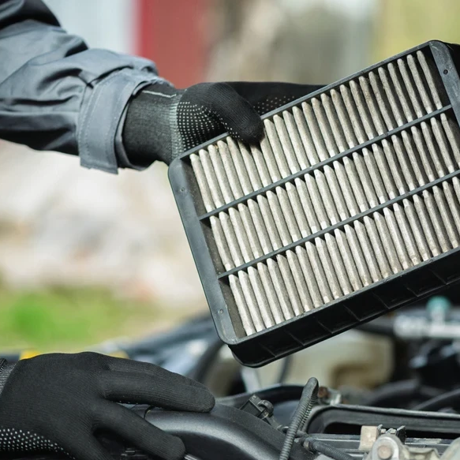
Let me know the depth of the black filter frame at pixel (396, 284). Reply in plain English. Answer: Somewhere near 91.8 cm.
Let me know the depth of the air filter at pixel (353, 202). Reply in plain English. Answer: Somewhere near 92.7 cm.
Let me know the depth of point (71, 53). Reply in plain English. Answer: Somewhere near 109.8 cm.
Let me know the depth of the jacket cuff at pixel (109, 118). Reply in plain English. Answer: Somewhere near 104.7 cm.
Let me know the depth of the black work glove at pixel (200, 115). Reply in plain English. Answer: Somewhere near 99.9 cm.
Let me know the depth of point (343, 164). Reply in plain English. Answer: Somewhere near 93.6 cm.
Work out how far point (139, 82) is from the camera's viewpoint. Reply in plain English. Answer: About 104.8 cm.
